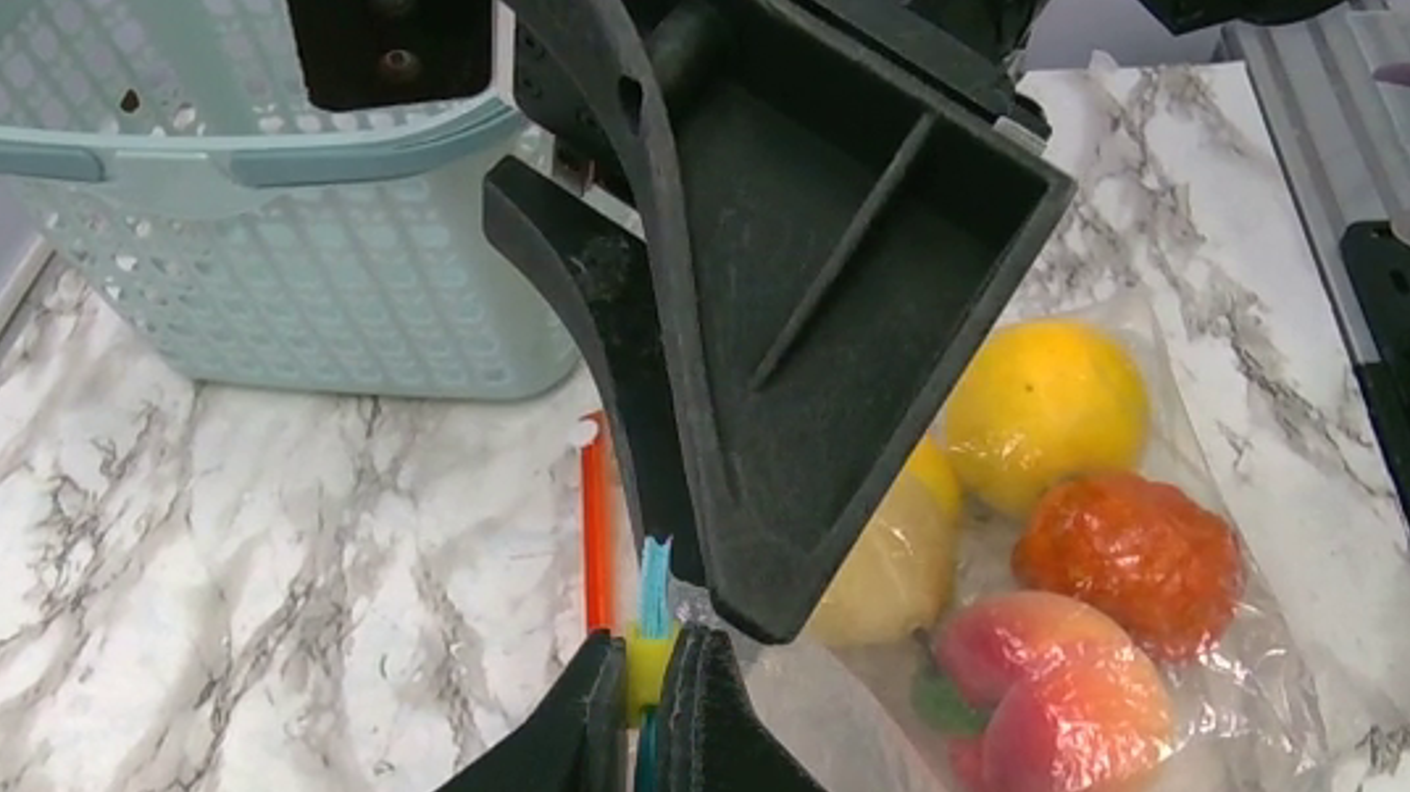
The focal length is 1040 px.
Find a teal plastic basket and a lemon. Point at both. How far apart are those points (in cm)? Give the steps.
Teal plastic basket: pixel (293, 248), depth ~ 42.2 cm
Lemon: pixel (1048, 406), depth ~ 39.1 cm
Gap across the image ~ 30.7 cm
Depth gap = 42.2 - 39.1 = 3.1 cm
Distance = sqrt(gap across the image**2 + depth gap**2) = sqrt(30.7**2 + 3.1**2) = 30.9 cm
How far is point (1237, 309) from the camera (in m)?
0.50
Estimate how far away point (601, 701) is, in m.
0.11
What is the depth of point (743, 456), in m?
0.15
